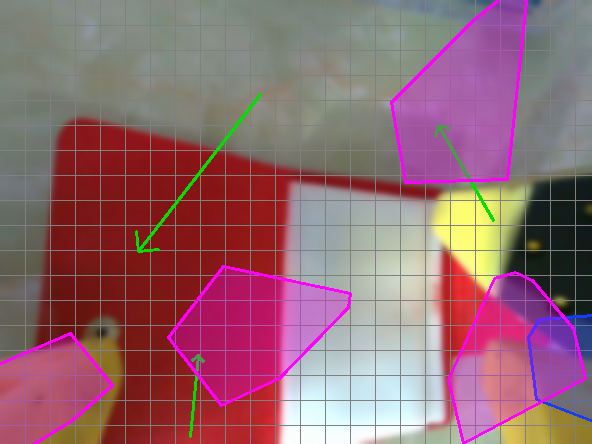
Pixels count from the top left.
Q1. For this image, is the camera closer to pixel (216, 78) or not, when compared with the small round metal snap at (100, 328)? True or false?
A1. false

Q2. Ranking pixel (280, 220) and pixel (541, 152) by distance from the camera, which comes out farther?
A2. pixel (541, 152)

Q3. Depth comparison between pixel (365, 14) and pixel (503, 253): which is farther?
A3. pixel (365, 14)

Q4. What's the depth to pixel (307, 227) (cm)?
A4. 14.4

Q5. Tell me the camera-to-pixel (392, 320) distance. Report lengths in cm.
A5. 15.4

